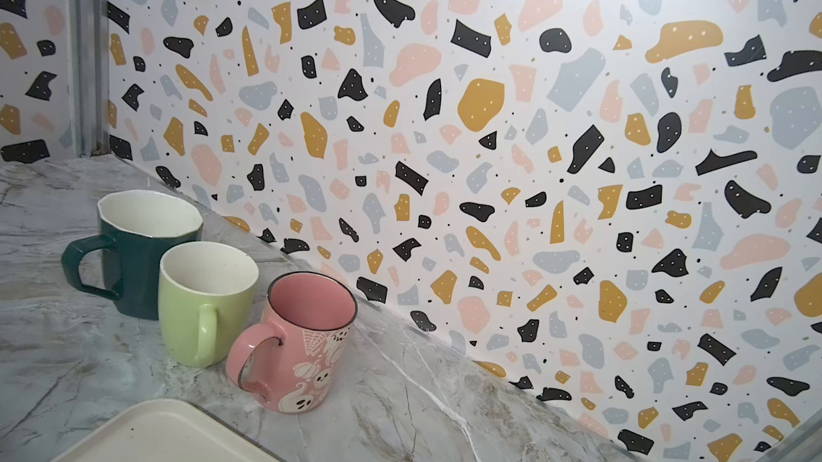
If the handle at [257, 334] must leave the photo by the nearest side, which way does it travel, right or left?
=> Left
Dragging the handle at [257, 334] to the left in the image: away from the centre or toward the centre?
=> Away from the centre
